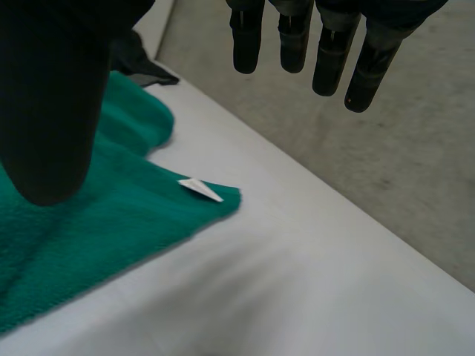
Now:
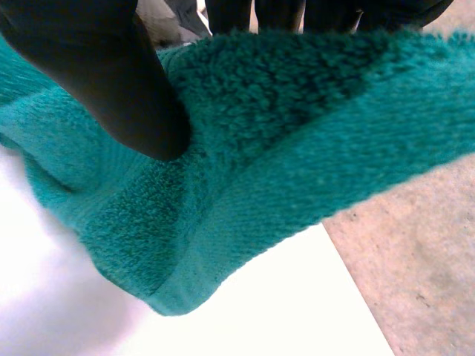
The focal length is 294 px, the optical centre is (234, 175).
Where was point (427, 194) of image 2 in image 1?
[451, 128]
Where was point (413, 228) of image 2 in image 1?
[454, 168]
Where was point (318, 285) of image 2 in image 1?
[385, 268]
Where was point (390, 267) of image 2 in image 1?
[450, 220]
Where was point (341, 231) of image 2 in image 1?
[380, 205]
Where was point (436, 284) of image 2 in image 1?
out of view
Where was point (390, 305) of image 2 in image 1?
[472, 261]
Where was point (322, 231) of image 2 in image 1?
[361, 213]
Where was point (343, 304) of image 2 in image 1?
[422, 279]
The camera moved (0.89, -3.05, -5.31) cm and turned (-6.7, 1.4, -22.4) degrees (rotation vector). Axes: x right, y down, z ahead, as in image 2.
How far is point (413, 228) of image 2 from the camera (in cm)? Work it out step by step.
Same point in image 1: (454, 168)
Lens distortion: small
With the camera's turn undone = (454, 168) rotated by (6.7, -1.4, 22.4) degrees = (435, 216)
Shift in x = 435 − 413 = 22 px
Pixels from centre = 435 − 234 = 201 px
Depth = (focal length × move right − pixels from centre × move ahead) / shift = (294 × 0.89 − 201 × (-5.31)) / 22 = (261.66 − (-1067.31)) / 22 = 1328.97 / 22 = 60.4 cm
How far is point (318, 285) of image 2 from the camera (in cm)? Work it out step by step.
Same point in image 1: (385, 268)
Lens distortion: small
With the camera's turn undone = (385, 268) rotated by (6.7, -1.4, 22.4) degrees = (333, 277)
Shift in x = 333 − 318 = 15 px
Pixels from centre = 333 − 234 = 99 px
Depth = (focal length × move right − pixels from centre × move ahead) / shift = (294 × 0.89 − 99 × (-5.31)) / 15 = (261.66 − (-525.69)) / 15 = 787.35 / 15 = 52.5 cm
